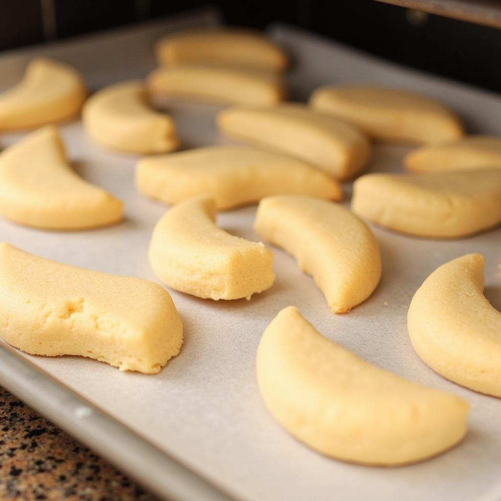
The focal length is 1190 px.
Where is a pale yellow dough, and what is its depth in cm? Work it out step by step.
Pixel: (351, 399)
Edges: (257, 355), (451, 445)
Span in pixels = sqrt((451 - 257)^2 + (445 - 355)^2) = 214 px
Actual span: about 6.5 cm
Distance from the camera = focal length * actual span / span in pixels = 1190 * 6.5 / 214 = 36.1 cm
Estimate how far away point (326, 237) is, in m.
0.456
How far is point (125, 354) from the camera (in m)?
0.401
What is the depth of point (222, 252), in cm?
43.7
